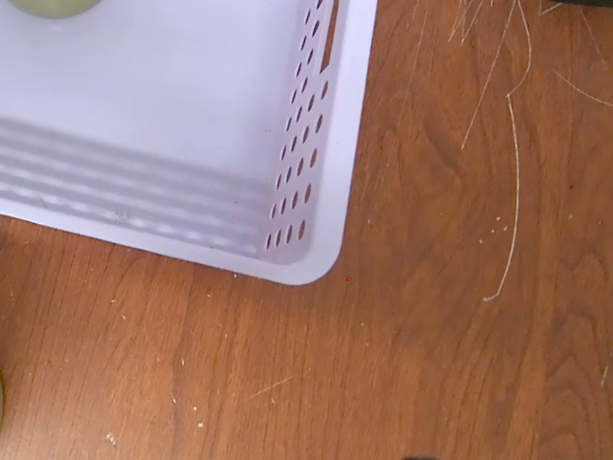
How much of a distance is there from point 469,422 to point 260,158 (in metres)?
0.168

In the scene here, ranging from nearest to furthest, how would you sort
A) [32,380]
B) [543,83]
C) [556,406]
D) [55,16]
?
1. [32,380]
2. [55,16]
3. [556,406]
4. [543,83]

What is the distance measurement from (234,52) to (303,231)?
0.123m

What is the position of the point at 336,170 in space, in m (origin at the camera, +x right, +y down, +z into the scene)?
(0.009, -0.022, 0.211)

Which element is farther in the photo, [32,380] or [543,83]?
[543,83]

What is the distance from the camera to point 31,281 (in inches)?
9.34

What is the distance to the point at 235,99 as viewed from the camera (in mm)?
285

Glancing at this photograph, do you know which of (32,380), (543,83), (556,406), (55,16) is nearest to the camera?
(32,380)

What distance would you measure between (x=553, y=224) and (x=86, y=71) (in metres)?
0.274

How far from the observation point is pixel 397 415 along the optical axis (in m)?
0.290

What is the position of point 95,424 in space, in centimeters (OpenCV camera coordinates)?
(-10.6, 9.2, 24.0)

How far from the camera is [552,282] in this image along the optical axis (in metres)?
0.328

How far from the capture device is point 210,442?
0.257 meters

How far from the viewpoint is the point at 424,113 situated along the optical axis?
32.0 cm

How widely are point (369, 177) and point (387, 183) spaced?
0.033 ft

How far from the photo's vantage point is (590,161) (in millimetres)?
346

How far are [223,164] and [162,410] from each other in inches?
4.94

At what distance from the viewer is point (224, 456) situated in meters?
0.258

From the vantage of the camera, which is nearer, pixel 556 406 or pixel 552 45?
pixel 556 406

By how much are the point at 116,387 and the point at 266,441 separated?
81 millimetres

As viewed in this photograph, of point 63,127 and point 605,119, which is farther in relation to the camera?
point 605,119

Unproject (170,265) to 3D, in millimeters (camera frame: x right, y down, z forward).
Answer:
(-73, 18, 262)

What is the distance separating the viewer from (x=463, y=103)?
1.077 ft
